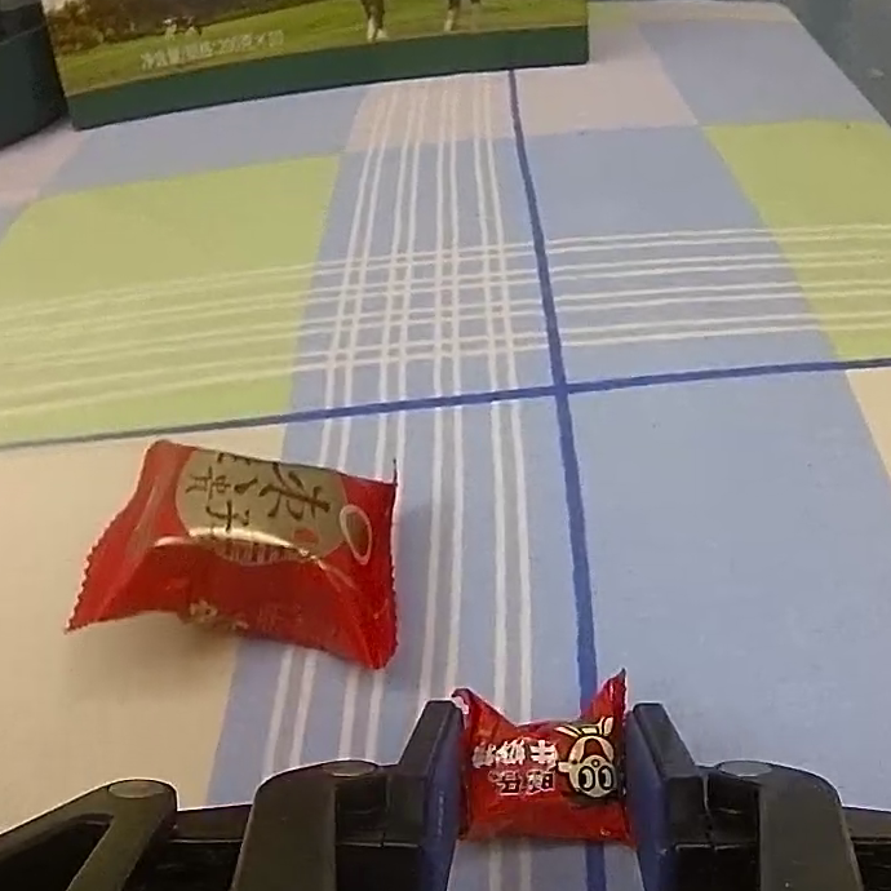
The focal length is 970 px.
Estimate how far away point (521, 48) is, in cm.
44.0
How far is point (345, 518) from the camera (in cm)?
19.4
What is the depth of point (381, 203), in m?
0.340
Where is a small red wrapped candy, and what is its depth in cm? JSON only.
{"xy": [542, 770], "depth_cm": 13.6}
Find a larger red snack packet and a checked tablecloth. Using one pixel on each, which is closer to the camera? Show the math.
Larger red snack packet: pixel (245, 552), depth ≈ 18.0 cm
Checked tablecloth: pixel (240, 276), depth ≈ 30.7 cm
Comparison: 18.0 < 30.7
Closer: larger red snack packet
